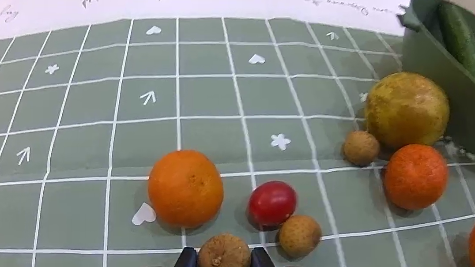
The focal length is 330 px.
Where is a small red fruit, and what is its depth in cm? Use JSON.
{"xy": [273, 200], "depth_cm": 19.2}
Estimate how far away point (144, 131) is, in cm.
23.5
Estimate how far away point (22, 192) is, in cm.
20.0
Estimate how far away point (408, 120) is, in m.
0.206
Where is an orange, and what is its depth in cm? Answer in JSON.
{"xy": [185, 188], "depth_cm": 17.5}
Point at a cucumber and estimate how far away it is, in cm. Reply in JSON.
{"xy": [460, 40], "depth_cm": 25.7}
